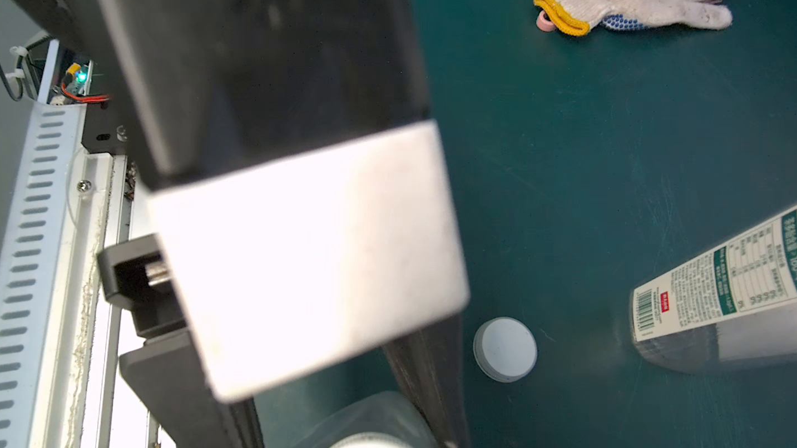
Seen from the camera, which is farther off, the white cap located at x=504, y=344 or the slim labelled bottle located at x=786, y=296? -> white cap
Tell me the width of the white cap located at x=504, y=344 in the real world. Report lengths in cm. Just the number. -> 4.3
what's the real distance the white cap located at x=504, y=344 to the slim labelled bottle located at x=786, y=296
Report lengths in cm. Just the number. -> 13.5
